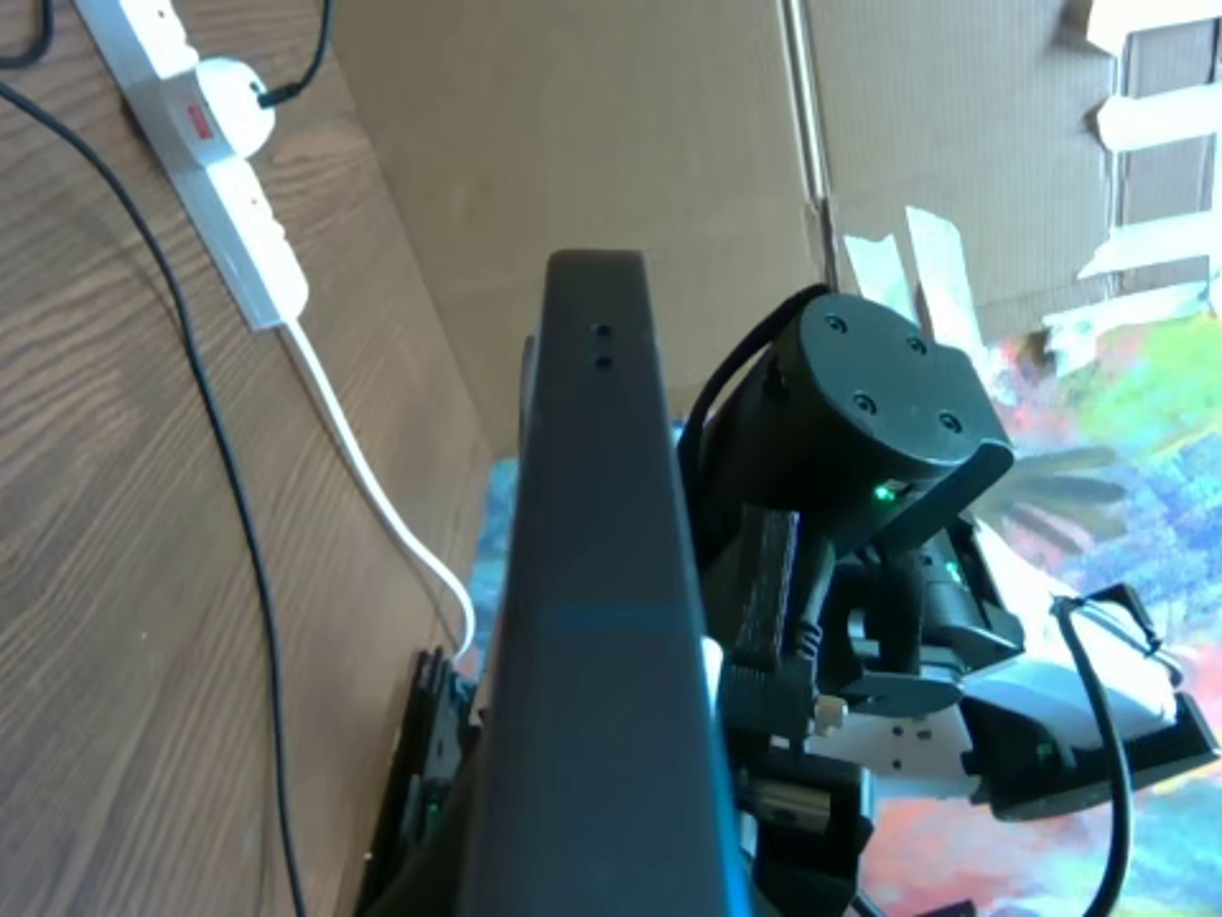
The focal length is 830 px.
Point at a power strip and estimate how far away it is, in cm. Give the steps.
Pixel: (192, 98)
Opposite edges: (170, 169), (272, 113)
Apparent span = √((272 - 170)² + (169 - 113)²) = 116 px
Physical span ≈ 6.6 cm
Depth = focal length · physical span / apparent span = 830 · 6.6 / 116 = 47.2 cm
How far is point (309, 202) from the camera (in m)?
0.661
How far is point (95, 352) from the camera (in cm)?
37.9
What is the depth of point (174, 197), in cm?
46.9
